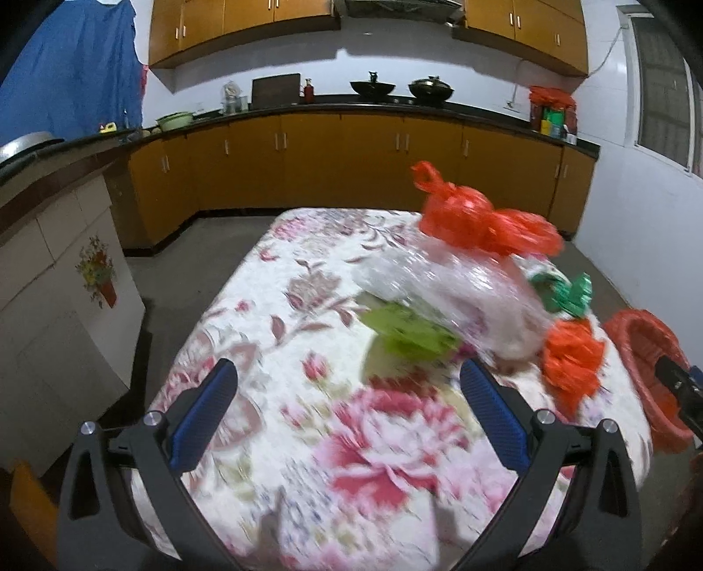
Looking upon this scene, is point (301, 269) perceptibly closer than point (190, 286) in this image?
Yes

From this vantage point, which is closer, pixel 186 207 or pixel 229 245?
pixel 229 245

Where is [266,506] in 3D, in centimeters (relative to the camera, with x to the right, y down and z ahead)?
(-6.0, 15.7, 13.9)

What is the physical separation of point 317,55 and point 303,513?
2444 millimetres

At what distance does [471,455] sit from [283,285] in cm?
29.6

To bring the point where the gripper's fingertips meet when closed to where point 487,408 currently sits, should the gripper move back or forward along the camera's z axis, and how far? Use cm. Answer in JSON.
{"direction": "back", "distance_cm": 4.3}

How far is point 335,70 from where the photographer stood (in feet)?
5.300

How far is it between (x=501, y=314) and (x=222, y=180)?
1.977 m

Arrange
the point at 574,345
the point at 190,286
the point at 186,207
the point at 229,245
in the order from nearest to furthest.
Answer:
the point at 574,345 → the point at 190,286 → the point at 229,245 → the point at 186,207

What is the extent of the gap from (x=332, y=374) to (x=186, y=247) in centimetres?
168.9

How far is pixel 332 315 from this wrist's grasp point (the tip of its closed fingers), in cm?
17.9

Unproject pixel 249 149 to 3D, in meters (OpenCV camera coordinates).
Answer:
(-0.670, -0.916, 1.552)

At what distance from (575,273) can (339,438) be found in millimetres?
1860

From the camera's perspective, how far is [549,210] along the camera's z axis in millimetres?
1563

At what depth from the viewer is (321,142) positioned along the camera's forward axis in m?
1.509

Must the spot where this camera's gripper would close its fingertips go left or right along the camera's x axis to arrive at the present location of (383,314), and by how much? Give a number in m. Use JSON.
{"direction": "right", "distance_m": 0.030}

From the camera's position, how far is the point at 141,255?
4.792 feet

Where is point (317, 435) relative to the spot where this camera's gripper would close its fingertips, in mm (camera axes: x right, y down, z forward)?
(-26, 84, 60)

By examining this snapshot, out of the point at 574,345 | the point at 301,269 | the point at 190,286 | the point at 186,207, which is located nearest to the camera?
the point at 574,345

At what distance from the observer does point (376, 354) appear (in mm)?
262

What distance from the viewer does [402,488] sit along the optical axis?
15.3 centimetres

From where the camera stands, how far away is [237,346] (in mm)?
264

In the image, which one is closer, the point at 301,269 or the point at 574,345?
the point at 574,345

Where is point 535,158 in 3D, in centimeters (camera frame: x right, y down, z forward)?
(126.7, -87.6, 136.1)

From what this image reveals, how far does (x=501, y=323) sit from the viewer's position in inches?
8.62

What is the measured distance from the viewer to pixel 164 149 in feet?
4.278

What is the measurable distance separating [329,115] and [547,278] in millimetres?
1595
